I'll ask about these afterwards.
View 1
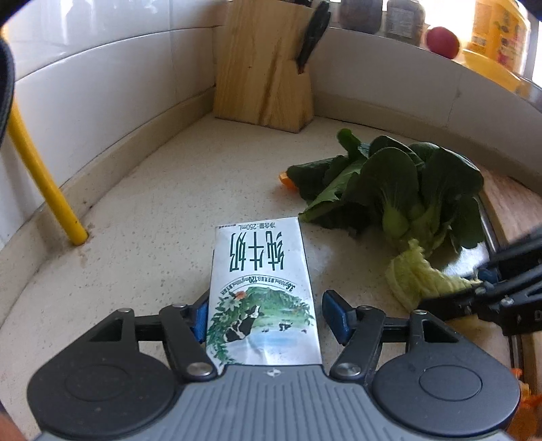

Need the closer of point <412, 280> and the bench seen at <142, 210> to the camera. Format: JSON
{"result": "point <412, 280>"}

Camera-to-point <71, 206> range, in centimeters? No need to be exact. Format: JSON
{"result_cm": 21}

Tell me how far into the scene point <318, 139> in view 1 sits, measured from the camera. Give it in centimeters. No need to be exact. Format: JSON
{"result_cm": 36}

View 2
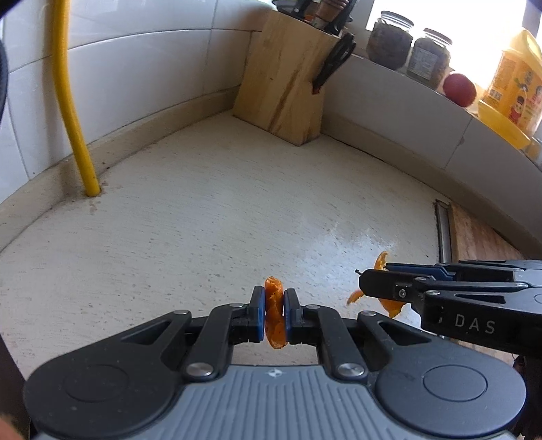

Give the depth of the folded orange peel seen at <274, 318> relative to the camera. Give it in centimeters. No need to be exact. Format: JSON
{"result_cm": 12}

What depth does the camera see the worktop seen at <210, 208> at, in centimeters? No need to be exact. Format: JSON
{"result_cm": 28}

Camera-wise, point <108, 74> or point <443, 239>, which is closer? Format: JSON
{"result": "point <108, 74>"}

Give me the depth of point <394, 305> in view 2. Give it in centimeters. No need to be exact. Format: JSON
{"result_cm": 16}

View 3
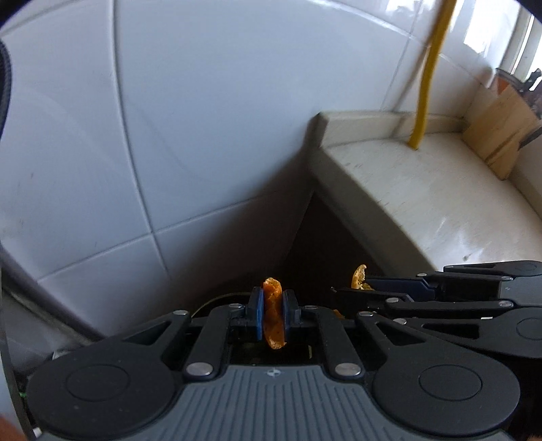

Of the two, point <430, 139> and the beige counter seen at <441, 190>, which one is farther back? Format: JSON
{"result": "point <430, 139>"}

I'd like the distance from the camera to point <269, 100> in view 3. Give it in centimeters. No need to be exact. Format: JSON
{"result_cm": 23}

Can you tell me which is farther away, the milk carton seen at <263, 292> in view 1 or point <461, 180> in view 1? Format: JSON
{"result": "point <461, 180> in view 1"}

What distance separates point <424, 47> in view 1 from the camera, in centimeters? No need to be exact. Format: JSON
{"result_cm": 30}

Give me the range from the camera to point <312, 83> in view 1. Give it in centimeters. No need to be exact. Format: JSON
{"result_cm": 40}

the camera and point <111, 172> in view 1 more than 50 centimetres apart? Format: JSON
{"result": false}

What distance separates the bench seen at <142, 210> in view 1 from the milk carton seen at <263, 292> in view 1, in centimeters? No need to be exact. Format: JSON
{"result_cm": 18}

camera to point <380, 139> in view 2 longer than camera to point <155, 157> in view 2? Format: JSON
{"result": true}

